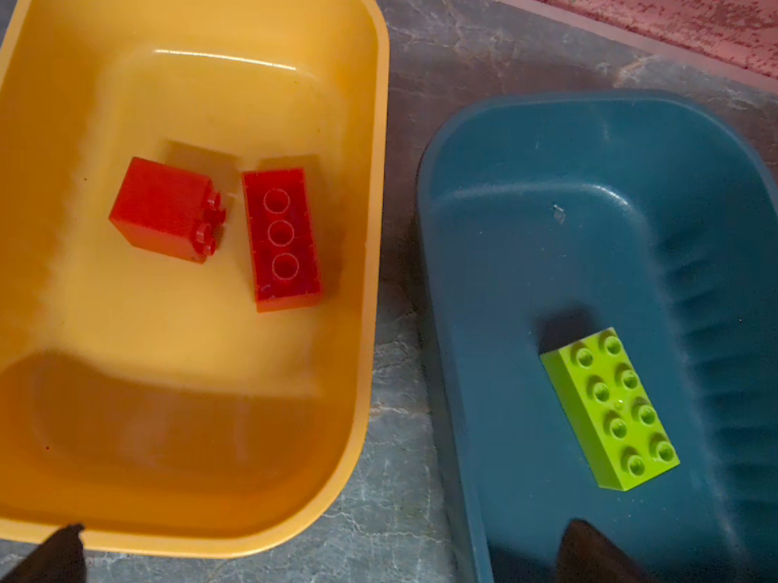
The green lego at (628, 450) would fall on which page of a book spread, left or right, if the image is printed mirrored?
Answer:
Left
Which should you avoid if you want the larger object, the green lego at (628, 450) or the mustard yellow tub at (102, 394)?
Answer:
The green lego
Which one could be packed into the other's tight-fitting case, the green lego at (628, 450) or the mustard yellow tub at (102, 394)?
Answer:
The green lego
